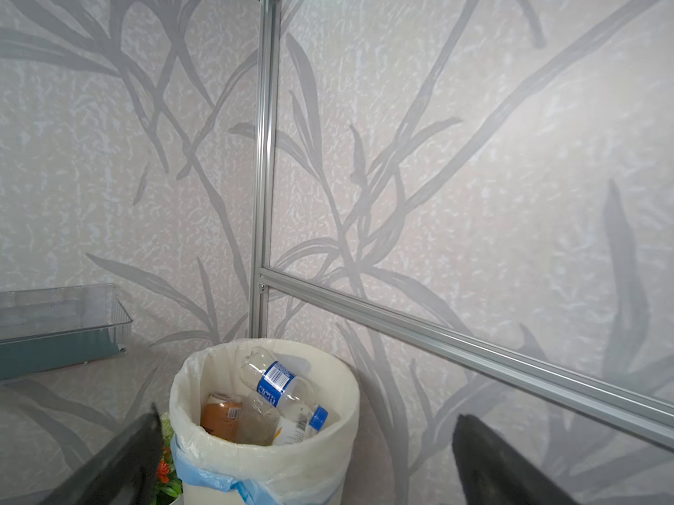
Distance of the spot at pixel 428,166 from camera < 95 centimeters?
Yes.
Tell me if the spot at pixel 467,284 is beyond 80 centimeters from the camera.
No.
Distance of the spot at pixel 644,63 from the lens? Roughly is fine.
Roughly 33 centimeters.
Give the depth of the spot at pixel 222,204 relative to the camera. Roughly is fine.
Roughly 62 centimeters.
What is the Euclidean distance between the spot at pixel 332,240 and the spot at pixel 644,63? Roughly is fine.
Roughly 42 centimeters.
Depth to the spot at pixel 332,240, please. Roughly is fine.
Roughly 58 centimeters.
